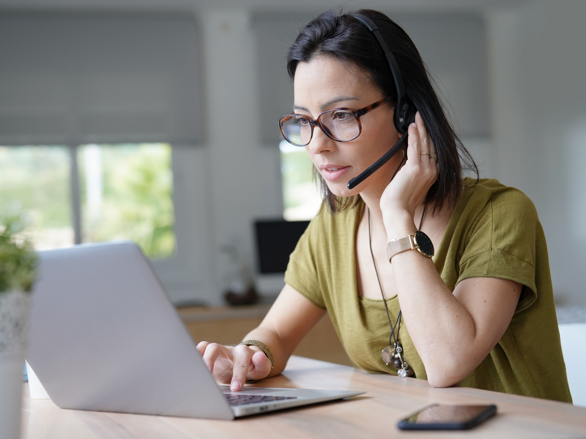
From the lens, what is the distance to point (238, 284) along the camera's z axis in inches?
145

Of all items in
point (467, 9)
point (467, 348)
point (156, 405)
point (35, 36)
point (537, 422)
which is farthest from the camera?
point (467, 9)

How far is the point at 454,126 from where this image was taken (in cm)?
138

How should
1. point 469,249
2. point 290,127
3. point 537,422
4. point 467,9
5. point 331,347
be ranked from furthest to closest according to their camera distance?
point 467,9 > point 331,347 > point 290,127 > point 469,249 > point 537,422

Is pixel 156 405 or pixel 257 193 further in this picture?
pixel 257 193

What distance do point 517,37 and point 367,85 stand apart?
3.79 meters

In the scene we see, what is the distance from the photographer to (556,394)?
1.10 meters

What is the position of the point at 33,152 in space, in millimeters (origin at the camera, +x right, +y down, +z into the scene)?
(-1700, -442, 3888)

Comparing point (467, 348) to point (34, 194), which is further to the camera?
point (34, 194)

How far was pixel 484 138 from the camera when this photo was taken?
458 cm

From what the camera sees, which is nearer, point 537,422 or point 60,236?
point 537,422

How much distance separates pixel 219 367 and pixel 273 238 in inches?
112

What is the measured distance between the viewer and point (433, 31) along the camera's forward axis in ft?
14.6

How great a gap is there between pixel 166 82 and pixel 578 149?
2763 mm

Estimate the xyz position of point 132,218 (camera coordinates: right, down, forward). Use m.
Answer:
(-1.09, -0.01, 4.06)

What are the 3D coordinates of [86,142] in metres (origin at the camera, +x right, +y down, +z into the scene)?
(-1.35, -0.50, 3.87)

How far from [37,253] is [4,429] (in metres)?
0.17

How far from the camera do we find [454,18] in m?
4.52

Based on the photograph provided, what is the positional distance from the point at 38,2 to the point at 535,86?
3.41 meters

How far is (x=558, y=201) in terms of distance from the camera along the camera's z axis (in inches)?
165

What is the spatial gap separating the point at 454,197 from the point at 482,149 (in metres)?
3.67

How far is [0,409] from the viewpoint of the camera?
18.8 inches

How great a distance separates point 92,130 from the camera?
12.7ft
